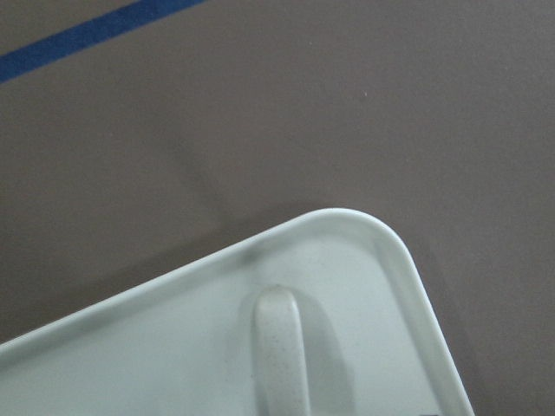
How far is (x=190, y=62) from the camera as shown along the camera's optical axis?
0.16 metres

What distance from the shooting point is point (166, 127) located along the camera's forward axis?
0.16 m

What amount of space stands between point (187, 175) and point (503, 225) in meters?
0.14

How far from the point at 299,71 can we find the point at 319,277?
8.6cm

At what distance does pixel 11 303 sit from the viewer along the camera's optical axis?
16.0 centimetres

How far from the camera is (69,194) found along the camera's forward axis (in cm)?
16.0

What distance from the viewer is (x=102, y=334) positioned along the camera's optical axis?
0.16m

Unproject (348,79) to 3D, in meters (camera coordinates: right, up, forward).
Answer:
(0.030, 0.055, 0.170)

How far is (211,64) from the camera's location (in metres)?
0.16

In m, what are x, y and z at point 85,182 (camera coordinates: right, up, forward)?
(-0.077, 0.011, 0.161)

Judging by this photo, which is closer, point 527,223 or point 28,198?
point 28,198

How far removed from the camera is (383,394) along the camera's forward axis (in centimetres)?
17.0

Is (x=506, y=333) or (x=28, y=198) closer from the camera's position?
(x=28, y=198)

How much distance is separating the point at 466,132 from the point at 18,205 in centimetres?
18.8

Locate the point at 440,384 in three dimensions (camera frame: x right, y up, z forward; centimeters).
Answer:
(7.0, -7.5, 17.3)

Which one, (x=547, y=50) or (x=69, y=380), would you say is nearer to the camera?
(x=69, y=380)

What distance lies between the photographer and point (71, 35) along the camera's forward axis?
0.16m

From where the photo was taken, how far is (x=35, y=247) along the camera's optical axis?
0.524ft

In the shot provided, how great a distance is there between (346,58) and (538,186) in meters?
0.10

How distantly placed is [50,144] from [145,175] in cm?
3.8

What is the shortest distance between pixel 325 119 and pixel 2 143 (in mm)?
129
